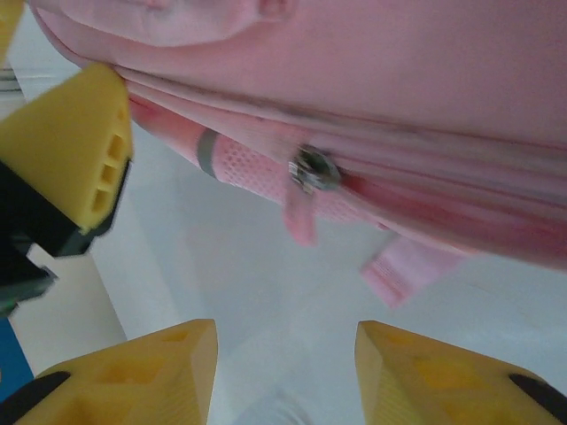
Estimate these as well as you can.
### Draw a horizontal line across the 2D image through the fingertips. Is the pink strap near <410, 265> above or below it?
The pink strap near <410, 265> appears above the fingertips in the 2D image.

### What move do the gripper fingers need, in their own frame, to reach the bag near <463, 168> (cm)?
3.9 cm to the right, 4.6 cm up and 0.5 cm forward in the gripper frame.

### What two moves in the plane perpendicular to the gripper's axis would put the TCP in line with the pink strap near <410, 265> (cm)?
Aligning the claw with the pink strap near <410, 265> in the gripper frame takes 6.1 cm to the right and 2.7 cm down.

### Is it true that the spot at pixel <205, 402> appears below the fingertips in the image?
Yes.

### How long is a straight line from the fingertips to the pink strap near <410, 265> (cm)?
About 9.8 cm.

